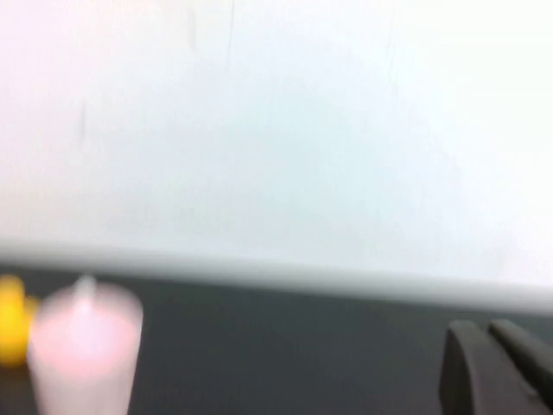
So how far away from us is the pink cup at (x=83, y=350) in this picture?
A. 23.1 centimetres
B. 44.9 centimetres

B

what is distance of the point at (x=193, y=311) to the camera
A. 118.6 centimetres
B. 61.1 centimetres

B

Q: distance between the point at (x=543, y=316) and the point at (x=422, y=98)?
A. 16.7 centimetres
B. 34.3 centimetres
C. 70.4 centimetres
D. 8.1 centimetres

B

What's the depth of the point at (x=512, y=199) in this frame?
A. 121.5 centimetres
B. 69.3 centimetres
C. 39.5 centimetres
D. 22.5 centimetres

B

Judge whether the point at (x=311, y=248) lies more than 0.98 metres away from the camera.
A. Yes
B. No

B

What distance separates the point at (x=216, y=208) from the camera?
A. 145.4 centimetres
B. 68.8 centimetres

B

